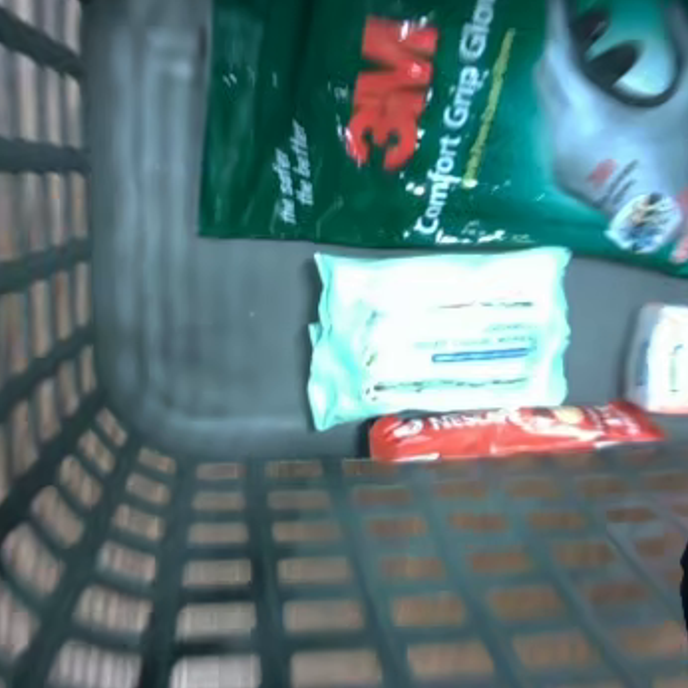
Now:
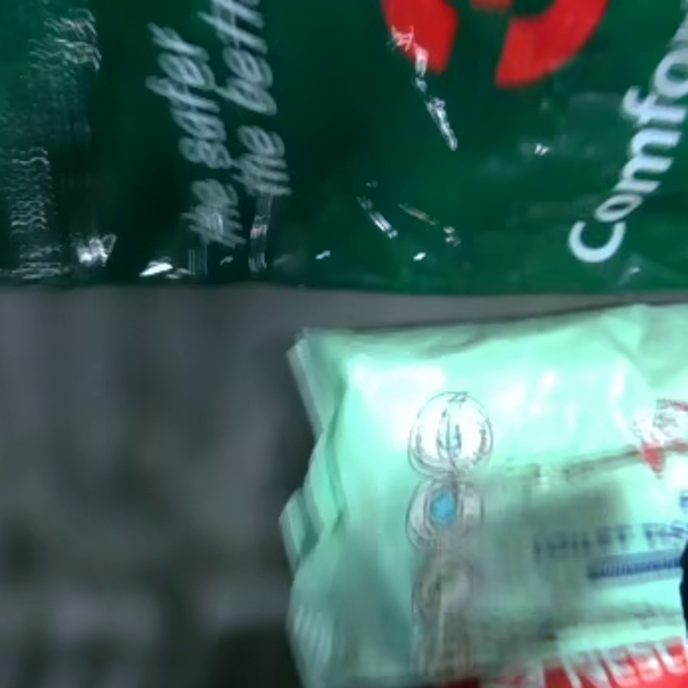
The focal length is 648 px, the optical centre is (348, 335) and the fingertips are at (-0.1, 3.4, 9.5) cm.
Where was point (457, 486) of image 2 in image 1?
[377, 317]
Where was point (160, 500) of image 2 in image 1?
[254, 333]
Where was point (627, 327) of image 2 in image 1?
[443, 259]
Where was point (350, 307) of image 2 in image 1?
[336, 250]
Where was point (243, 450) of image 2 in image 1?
[289, 311]
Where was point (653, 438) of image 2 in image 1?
[454, 302]
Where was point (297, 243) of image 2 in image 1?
[315, 223]
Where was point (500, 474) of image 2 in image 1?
[395, 312]
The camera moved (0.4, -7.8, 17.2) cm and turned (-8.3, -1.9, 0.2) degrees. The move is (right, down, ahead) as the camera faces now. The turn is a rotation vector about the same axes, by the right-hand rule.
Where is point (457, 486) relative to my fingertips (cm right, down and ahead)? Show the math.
Match in image 1: (377, 317)
Lens distortion: small
With the camera's turn undone = (377, 317) rotated by (8.3, 1.9, -0.2) degrees = (399, 222)
Disparity in y = 222 - 486 = -264 px
Pixels from centre = 222 - 335 = -113 px
Depth = (focal length * move down - pixels from centre * move ahead) / disparity = (648 * (-7.8) - (-113) * 17.2) / (-264) = (-5054.4 - (-1943.6)) / (-264) = -3110.8 / (-264) = 11.8 cm
Right of the camera = (x - centre x) * depth / focal length = (457 - 348) * 11.8 / 648 = 2.0 cm
Down from the camera = (y - centre y) * depth / focal length = (486 - 335) * 11.8 / 648 = 2.7 cm
From the fingertips = (right, down, depth) - fingertips = (2.0, 2.7, 11.8) - (-0.1, 3.4, 9.5) = (2.1, -0.7, 2.3) cm
Would closing now pinch that exact spot? no
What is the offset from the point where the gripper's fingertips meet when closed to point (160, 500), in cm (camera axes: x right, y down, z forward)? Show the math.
Match in image 1: (254, 333)
Lens distortion: small
With the camera's turn undone = (254, 333) rotated by (8.3, 1.9, -0.2) degrees = (275, 239)
Disparity in y = 239 - 500 = -261 px
Pixels from centre = 239 - 335 = -96 px
Depth = (focal length * move down - pixels from centre * move ahead) / disparity = (648 * (-7.8) - (-96) * 17.2) / (-261) = (-5054.4 - (-1651.2)) / (-261) = -3403.2 / (-261) = 13.0 cm
Right of the camera = (x - centre x) * depth / focal length = (160 - 348) * 13.0 / 648 = -3.8 cm
Down from the camera = (y - centre y) * depth / focal length = (500 - 335) * 13.0 / 648 = 3.3 cm
From the fingertips = (right, down, depth) - fingertips = (-3.8, 3.3, 13.0) - (-0.1, 3.4, 9.5) = (-3.7, -0.1, 3.5) cm
Would closing now pinch that exact spot? no
